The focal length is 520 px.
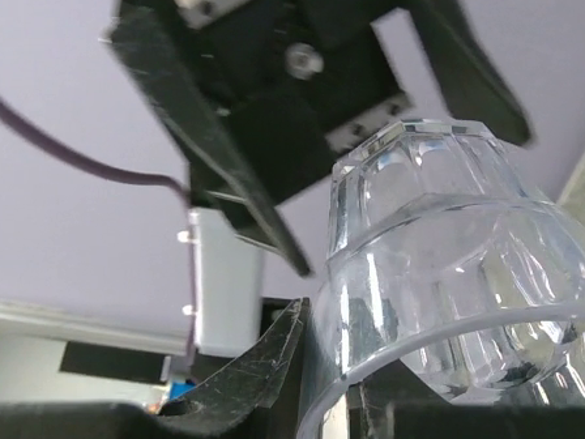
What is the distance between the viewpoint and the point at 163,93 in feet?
0.679

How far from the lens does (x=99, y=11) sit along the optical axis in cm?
64.3

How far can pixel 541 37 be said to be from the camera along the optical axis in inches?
25.77

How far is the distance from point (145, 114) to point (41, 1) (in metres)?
0.167

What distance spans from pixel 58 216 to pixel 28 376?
2411mm

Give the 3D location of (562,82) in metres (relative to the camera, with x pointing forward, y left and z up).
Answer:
(0.683, -0.374, 0.190)

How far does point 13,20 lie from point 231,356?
488 millimetres

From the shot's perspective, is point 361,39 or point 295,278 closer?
point 361,39

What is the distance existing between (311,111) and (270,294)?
26.04 inches

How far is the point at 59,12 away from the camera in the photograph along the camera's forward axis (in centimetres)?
65.0

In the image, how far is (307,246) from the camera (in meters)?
0.825

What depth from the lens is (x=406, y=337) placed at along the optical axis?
9.6 centimetres

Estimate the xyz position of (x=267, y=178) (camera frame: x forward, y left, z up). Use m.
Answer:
(0.244, 0.011, 0.019)

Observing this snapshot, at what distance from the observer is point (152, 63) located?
0.206m

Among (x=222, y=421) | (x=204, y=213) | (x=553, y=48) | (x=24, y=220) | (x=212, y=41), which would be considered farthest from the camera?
(x=24, y=220)

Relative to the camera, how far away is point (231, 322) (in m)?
0.454

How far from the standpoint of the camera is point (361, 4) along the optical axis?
0.222 meters

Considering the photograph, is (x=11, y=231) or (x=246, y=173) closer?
(x=246, y=173)

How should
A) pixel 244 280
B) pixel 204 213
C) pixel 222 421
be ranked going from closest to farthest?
pixel 222 421, pixel 204 213, pixel 244 280

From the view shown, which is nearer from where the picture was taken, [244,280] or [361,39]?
[361,39]

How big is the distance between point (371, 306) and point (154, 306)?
2.677ft

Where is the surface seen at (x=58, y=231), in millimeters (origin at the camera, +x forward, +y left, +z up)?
(807, 350, -20)

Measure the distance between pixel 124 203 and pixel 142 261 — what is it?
104mm
